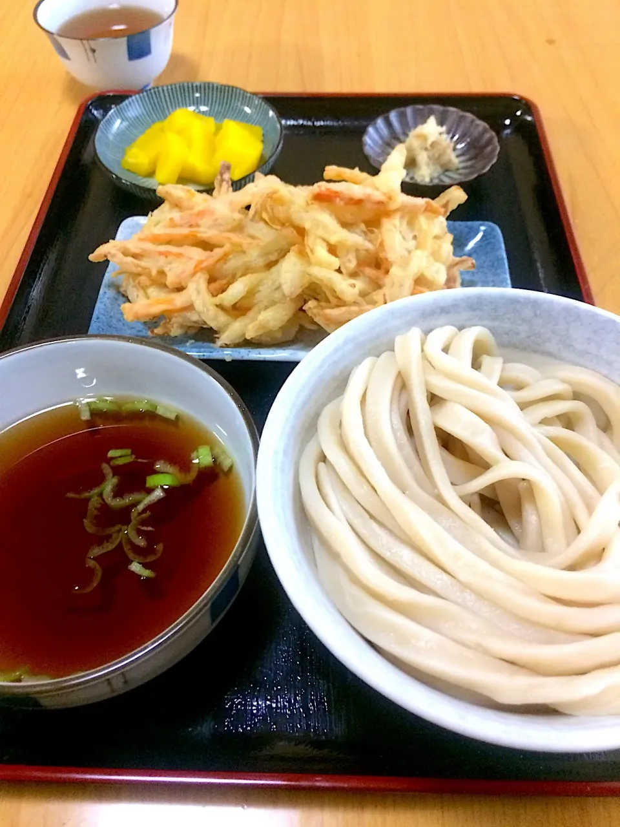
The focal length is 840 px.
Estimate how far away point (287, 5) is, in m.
0.679
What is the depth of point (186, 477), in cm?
38.5
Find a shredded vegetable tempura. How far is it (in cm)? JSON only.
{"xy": [285, 254], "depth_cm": 44.8}
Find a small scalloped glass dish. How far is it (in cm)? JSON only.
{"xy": [456, 128], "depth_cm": 53.9}
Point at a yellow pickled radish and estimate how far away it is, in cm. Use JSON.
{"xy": [194, 148], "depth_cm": 51.4}
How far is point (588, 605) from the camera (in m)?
0.295
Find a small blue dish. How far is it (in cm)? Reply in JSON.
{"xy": [166, 104], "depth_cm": 55.9}
